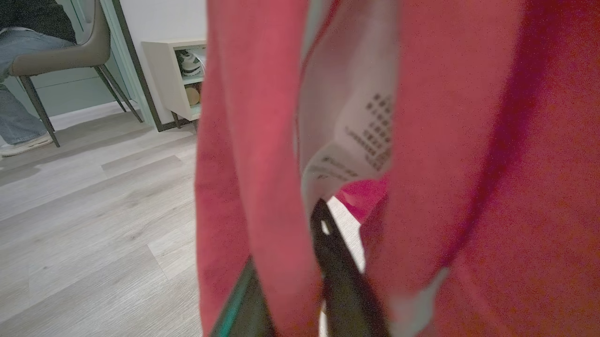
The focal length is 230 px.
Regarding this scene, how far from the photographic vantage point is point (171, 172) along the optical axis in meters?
1.094

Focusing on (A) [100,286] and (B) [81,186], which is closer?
(A) [100,286]

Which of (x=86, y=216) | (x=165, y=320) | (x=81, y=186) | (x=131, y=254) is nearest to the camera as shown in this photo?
(x=165, y=320)

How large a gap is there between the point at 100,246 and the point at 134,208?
17.6 cm

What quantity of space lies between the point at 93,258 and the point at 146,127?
1071 mm

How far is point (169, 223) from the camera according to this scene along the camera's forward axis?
32.28 inches

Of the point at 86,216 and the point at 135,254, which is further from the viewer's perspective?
the point at 86,216

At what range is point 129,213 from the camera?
0.858 meters

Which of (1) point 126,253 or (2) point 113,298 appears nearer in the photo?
(2) point 113,298

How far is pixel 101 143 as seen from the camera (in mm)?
1334

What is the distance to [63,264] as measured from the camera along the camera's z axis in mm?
674

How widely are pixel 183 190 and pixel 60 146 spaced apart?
3.250 ft

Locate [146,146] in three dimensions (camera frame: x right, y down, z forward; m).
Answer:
(-0.855, -0.123, 1.303)

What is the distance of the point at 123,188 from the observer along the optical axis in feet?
3.222

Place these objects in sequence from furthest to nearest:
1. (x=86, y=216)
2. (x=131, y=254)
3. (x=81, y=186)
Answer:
1. (x=81, y=186)
2. (x=86, y=216)
3. (x=131, y=254)

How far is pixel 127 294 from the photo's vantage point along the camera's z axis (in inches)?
23.70

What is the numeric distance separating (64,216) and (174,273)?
1.834ft

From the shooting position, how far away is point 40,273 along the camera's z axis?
643mm

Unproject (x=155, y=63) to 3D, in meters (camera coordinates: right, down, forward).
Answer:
(-0.805, -0.588, 1.296)

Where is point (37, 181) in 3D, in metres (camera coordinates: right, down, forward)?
(-1.195, 0.057, 1.023)

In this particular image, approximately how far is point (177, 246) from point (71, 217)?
1.542 ft

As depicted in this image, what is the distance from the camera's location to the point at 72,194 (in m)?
0.942

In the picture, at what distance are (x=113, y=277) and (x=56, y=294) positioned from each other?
0.140 metres
